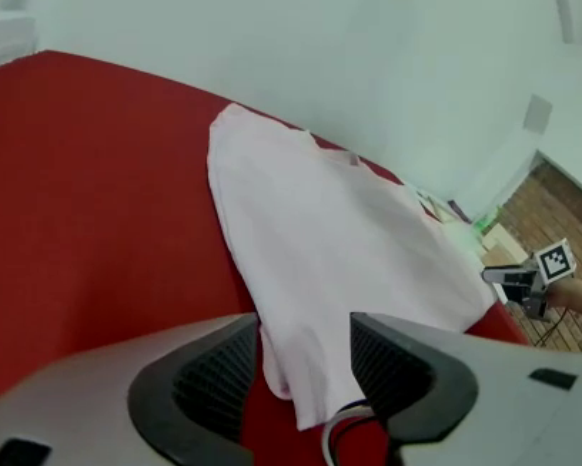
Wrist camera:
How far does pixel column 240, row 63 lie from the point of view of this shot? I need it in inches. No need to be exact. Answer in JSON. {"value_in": 17}
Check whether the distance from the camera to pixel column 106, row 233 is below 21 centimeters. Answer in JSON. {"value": true}
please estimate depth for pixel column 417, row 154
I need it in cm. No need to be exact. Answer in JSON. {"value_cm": 80}
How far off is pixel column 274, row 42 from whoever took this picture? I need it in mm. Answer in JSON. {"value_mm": 407}
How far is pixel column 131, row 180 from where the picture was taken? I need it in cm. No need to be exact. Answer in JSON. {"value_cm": 17}
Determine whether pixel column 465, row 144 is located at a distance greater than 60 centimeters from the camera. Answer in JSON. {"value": true}
